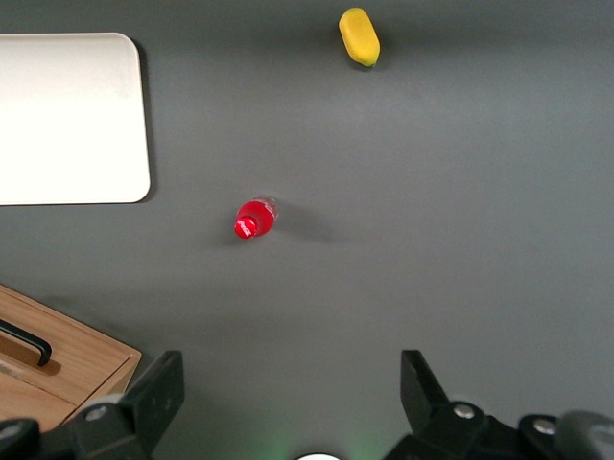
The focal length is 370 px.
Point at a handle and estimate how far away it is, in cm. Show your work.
Pixel: (31, 339)
Opposite edges: (10, 324), (49, 359)
Apparent size = sqrt((49 - 10)^2 + (359 - 324)^2) = 52 px
Physical size: about 7.9 cm
Distance = focal length * physical size / apparent size = 370 * 7.9 / 52 = 56.2 cm
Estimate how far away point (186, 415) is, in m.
0.71
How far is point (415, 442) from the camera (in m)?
0.08
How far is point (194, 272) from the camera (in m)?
0.66
